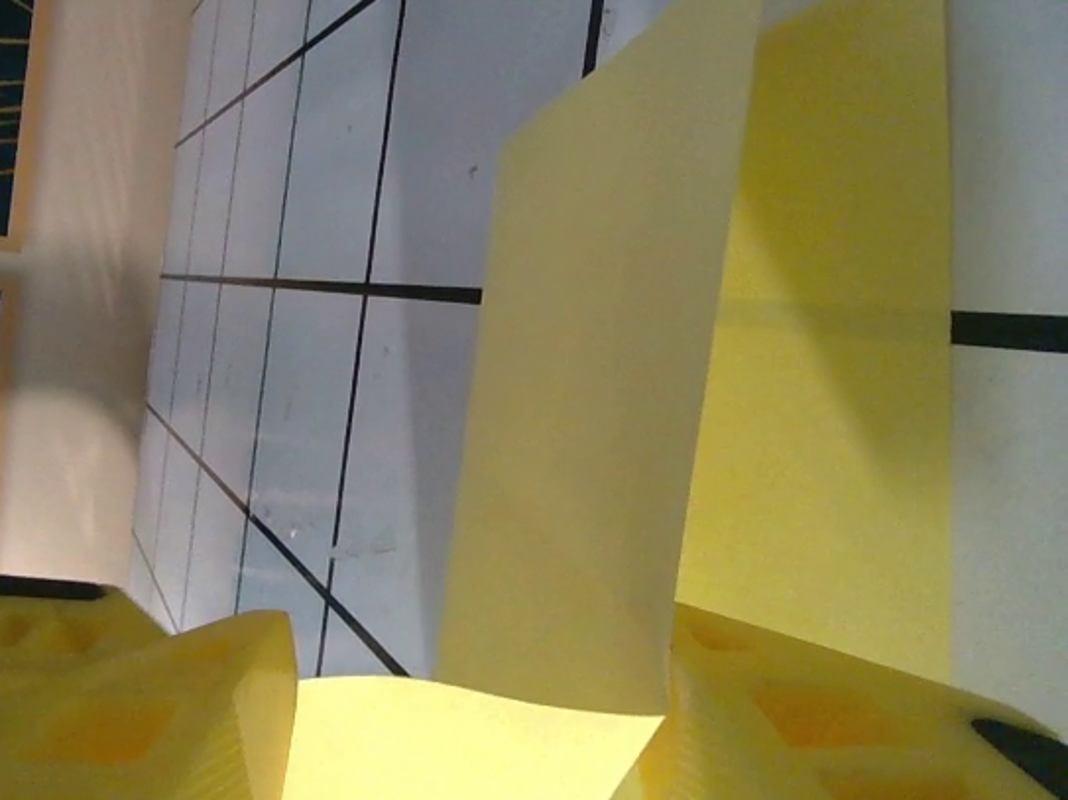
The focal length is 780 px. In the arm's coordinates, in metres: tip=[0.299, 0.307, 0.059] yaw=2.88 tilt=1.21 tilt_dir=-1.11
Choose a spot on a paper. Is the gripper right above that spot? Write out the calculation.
Paper: pixel (817, 539)
Where the gripper would land: (730, 634)
Gap right in the image ≈ 0.018 m
Gap up in the image ≈ 0.012 m
Image right, in the arm's axes = (cos(yaw), sin(yaw)) = (cos(2.88), sin(2.88)) = (-0.966, 0.259)
Image up, in the arm's axes = (-sin(yaw), cos(yaw)) = (-0.259, -0.966)
Move = gap right × image right + gap up × image up = 0.018 × (-0.966, 0.259) + 0.012 × (-0.259, -0.966) = (-0.020, -0.007) m
New position = tip + move = (0.299, 0.307) + (-0.020, -0.007) = (0.279, 0.300) m
Distance to move = √((-0.020)² + (-0.007)²) = 0.021 m
Lined up (within 0.02 m)? 0.021 ≥ 0.02, so no
